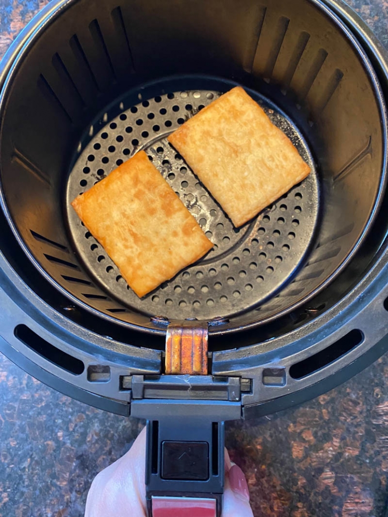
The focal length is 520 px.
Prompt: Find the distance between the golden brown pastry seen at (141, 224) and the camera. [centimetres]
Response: 38.7

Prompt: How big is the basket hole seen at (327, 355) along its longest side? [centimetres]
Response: 4.6

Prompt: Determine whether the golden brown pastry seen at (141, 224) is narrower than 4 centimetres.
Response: No

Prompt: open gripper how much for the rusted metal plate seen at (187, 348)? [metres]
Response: 0.023

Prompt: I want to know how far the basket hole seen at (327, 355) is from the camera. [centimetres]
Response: 28.7

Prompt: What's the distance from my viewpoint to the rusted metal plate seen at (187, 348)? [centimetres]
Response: 28.4

